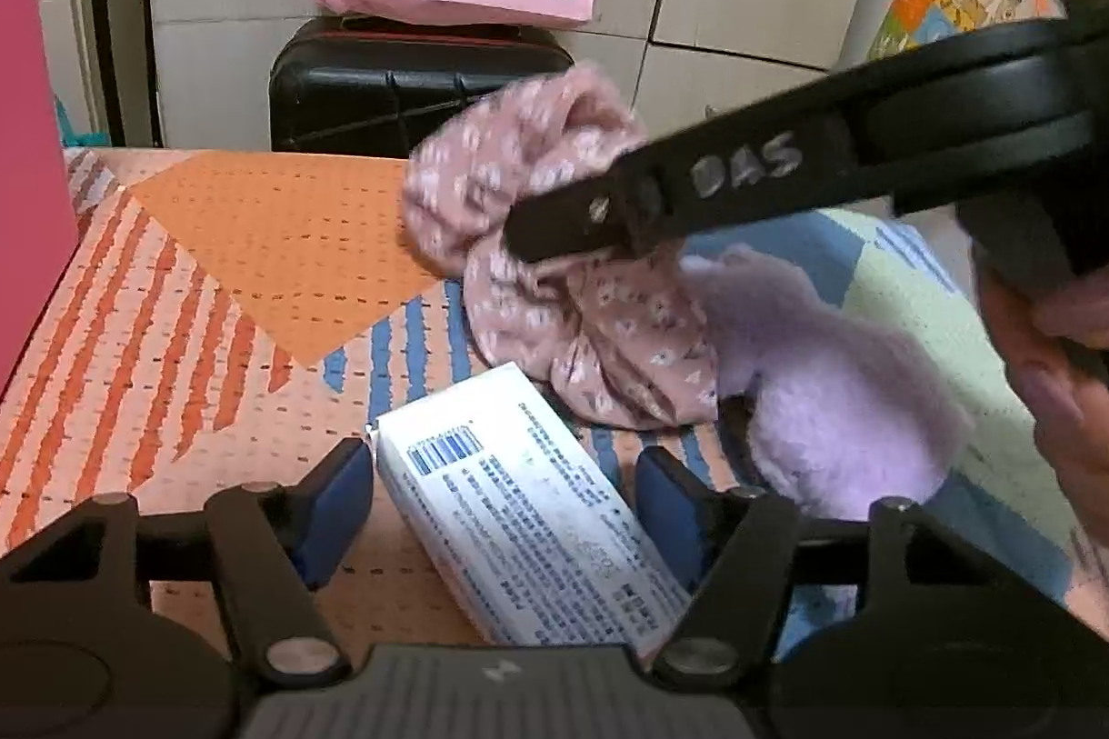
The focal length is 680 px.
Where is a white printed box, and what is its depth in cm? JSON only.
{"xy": [535, 504], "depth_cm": 13.9}
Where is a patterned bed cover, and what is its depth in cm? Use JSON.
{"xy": [272, 232], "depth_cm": 23.0}
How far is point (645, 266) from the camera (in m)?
0.158
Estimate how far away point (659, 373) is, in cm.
16.5
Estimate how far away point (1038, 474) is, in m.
0.189
